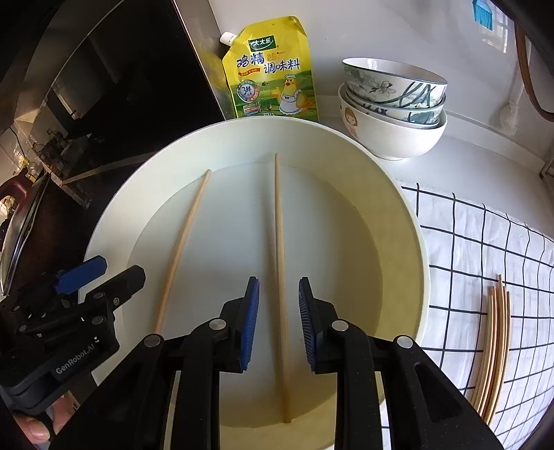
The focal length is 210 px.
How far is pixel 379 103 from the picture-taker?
6.06 inches

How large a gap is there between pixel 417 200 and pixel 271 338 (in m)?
0.192

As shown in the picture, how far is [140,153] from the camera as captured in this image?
0.340m

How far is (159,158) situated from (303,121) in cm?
15.6

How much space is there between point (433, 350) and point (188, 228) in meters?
0.265

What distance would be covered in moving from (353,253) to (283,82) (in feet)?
0.810

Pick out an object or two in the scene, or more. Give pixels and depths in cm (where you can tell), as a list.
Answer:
- checked cloth (484, 242)
- large cream plate (408, 215): 11.2 cm
- yellow seasoning pouch (274, 69): 23.1 cm

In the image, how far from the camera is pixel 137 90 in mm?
210

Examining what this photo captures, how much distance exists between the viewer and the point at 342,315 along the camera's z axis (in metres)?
0.144

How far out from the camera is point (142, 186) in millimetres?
202

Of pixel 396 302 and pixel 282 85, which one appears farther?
pixel 282 85

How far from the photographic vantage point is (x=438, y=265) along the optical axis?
0.535 feet

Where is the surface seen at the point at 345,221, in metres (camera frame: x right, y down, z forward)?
(0.058, -0.013, 0.178)

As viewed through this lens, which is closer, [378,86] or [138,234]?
[378,86]

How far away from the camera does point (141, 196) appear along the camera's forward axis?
0.206 metres

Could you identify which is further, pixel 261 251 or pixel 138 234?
pixel 138 234

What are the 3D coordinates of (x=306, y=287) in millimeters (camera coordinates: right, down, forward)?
(14, 26, 107)

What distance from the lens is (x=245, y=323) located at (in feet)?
0.265
